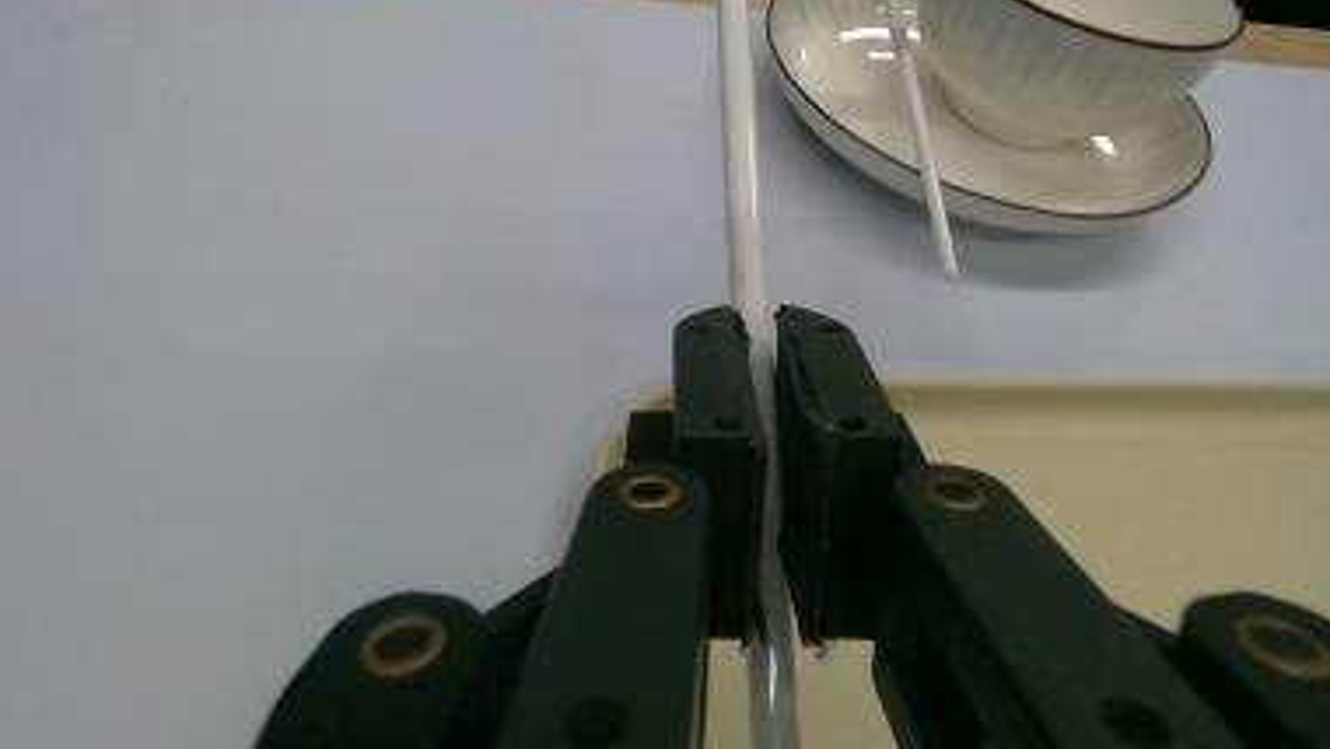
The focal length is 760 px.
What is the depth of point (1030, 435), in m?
0.221
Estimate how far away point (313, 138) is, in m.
0.261
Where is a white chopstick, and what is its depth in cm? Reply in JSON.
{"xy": [768, 649], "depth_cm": 8.8}
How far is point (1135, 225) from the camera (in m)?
0.302
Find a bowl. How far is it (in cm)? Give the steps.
Location: (1072, 43)
Edge pixels: (922, 28), (1240, 28)
Size in the image = 1240 - 922 = 318 px
Physical size ≈ 10.9 cm
Distance = focal length × physical size / size in the image = 760 × 10.9 / 318 = 26.1 cm
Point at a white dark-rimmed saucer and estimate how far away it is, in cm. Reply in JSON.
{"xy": [1079, 187], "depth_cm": 29.5}
